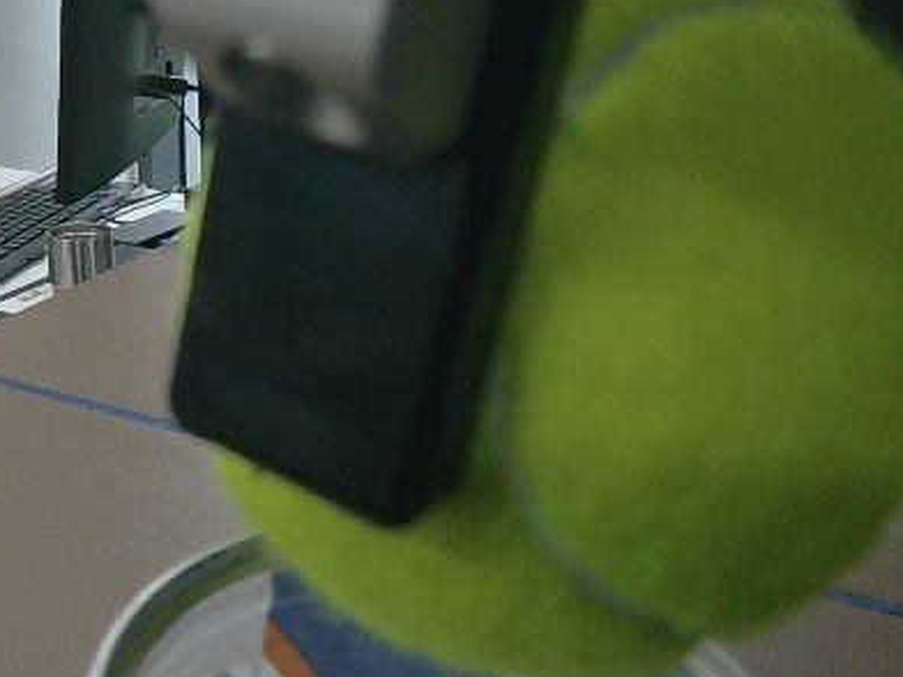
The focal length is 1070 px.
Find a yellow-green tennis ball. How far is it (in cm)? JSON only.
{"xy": [729, 355], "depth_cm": 10.1}
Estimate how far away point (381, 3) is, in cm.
8.0
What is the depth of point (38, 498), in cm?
56.1
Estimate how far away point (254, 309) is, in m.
0.101
